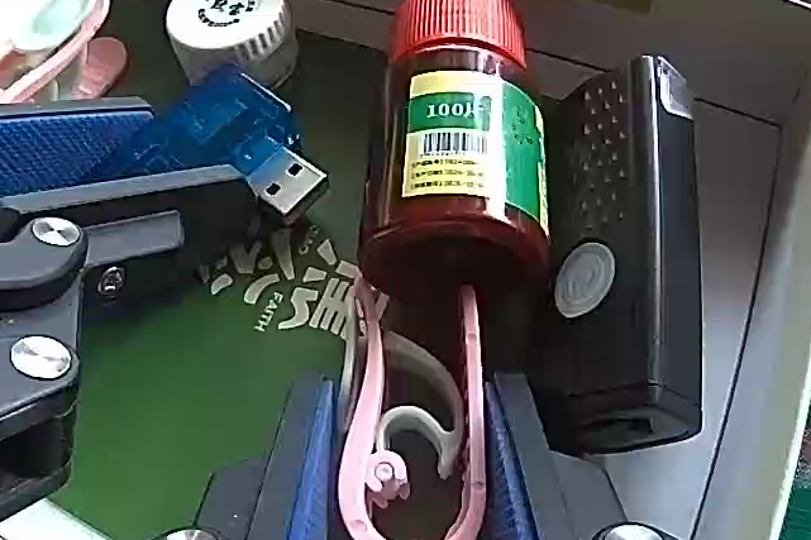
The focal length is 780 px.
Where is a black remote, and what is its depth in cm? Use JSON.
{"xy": [628, 254], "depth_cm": 11.6}
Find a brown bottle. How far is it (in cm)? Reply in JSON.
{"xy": [463, 166], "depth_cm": 12.1}
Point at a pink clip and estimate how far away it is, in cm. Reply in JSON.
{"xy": [413, 457], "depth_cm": 11.7}
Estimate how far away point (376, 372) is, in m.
0.12
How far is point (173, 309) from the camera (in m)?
0.14
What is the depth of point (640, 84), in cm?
13.1
